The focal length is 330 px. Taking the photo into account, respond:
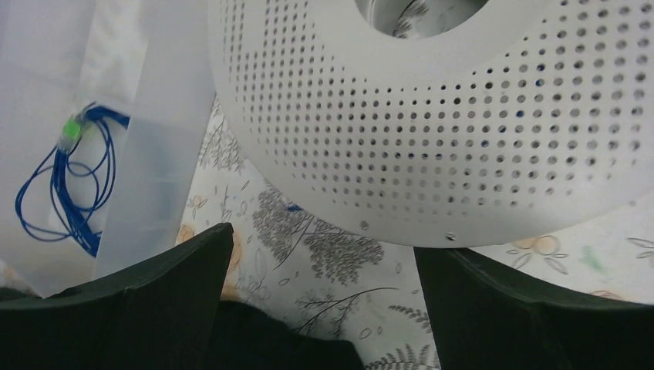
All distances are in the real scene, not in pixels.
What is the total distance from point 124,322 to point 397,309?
0.469 feet

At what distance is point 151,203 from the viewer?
0.224m

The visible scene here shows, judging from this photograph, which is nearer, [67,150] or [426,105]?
[426,105]

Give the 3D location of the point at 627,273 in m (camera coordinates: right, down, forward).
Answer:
(0.128, 0.036, 0.141)

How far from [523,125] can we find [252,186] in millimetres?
167

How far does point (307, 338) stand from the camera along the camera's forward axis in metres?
0.165

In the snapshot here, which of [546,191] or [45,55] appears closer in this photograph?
[546,191]

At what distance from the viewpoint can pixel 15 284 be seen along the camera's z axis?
352 millimetres

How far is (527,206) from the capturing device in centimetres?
10.0

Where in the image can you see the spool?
(432, 131)

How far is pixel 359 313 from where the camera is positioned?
0.191m

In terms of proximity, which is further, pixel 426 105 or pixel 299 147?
pixel 299 147

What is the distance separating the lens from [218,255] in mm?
130

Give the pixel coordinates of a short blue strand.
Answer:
(294, 206)

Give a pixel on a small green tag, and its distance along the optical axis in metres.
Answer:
(72,132), 0.282 metres

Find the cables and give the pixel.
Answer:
(66, 193)

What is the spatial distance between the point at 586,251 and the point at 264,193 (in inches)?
6.91

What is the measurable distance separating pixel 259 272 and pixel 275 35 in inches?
5.82

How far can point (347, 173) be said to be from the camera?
0.408 feet

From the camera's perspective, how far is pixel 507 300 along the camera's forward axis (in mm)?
74

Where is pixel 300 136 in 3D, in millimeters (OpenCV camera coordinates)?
(-11, -21, 133)
